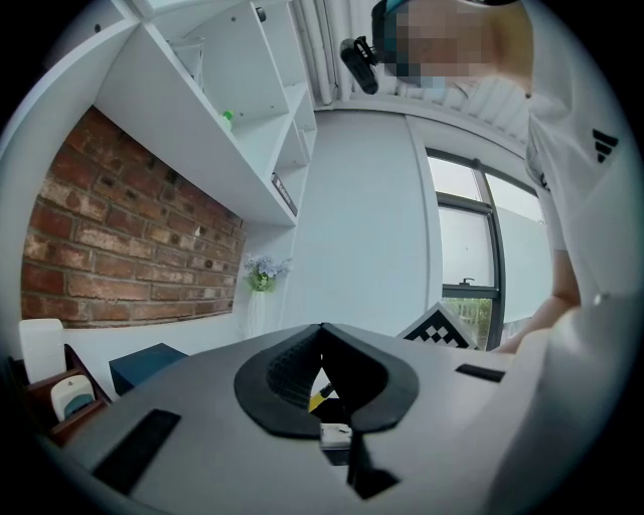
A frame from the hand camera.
[request] Which is more close to camera, the point at column 307, row 292 or the point at column 259, row 262?
[reply] the point at column 259, row 262
[request] For this image, determine the depth of the point at column 359, row 221.
[reply] ~923 millimeters
[request] Quick one: depth of the point at column 364, row 119?
[reply] ~1160 millimeters
[request] The point at column 349, row 200 — depth?
[reply] ~966 millimeters
[request] The point at column 344, row 134 — depth?
[reply] ~1128 millimeters
